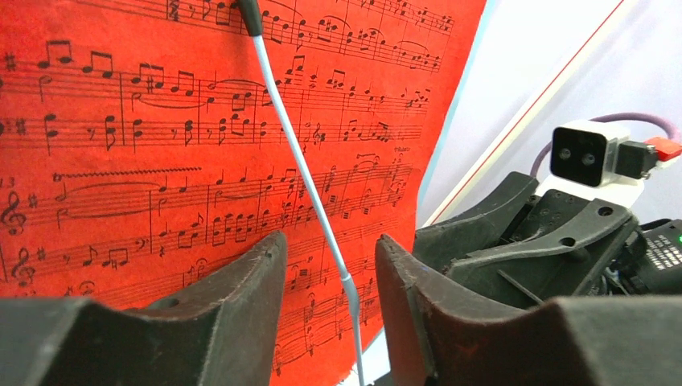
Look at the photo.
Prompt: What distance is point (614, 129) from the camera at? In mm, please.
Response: 244 millimetres

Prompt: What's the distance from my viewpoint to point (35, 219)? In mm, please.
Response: 90 millimetres

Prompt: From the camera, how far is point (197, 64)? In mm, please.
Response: 104 millimetres

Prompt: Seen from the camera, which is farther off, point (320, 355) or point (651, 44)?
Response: Point (651, 44)

